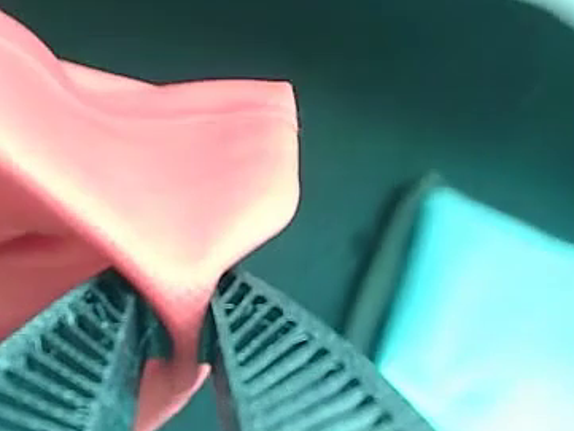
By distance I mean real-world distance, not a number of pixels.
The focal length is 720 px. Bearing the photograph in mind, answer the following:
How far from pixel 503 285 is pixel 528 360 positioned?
0.03m

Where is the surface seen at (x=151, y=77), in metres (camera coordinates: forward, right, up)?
(0.326, -0.062, 0.064)

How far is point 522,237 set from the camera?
33.3cm

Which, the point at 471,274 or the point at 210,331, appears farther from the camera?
the point at 471,274

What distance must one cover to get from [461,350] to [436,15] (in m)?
0.17

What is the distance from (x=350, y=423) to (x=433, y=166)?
0.27 meters

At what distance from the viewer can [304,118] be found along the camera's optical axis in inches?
13.50

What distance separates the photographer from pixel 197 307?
11.9 cm

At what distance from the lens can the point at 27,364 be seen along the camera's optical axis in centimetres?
9.7

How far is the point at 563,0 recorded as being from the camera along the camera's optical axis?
15.79 inches

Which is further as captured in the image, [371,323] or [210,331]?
[371,323]

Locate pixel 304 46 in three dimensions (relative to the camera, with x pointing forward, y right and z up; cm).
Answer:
(35.1, 0.9, 8.2)

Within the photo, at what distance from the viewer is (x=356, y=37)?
0.36m

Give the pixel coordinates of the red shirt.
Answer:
(11, 167)

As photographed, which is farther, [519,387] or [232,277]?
[519,387]

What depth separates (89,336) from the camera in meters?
0.11

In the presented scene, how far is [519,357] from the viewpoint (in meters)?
0.31

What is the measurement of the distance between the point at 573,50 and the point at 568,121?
0.04 m
